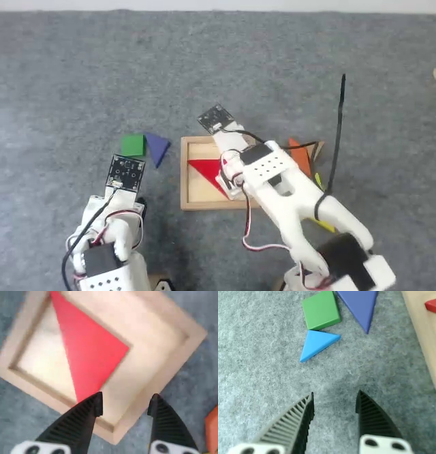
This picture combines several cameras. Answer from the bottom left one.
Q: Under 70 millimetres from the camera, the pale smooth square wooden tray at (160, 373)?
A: Nope
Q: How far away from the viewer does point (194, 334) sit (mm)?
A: 115 millimetres
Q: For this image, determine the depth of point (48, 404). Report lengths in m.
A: 0.130 metres
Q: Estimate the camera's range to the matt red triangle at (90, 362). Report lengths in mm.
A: 124 millimetres
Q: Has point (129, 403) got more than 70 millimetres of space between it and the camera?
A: Yep
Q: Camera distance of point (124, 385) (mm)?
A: 134 millimetres
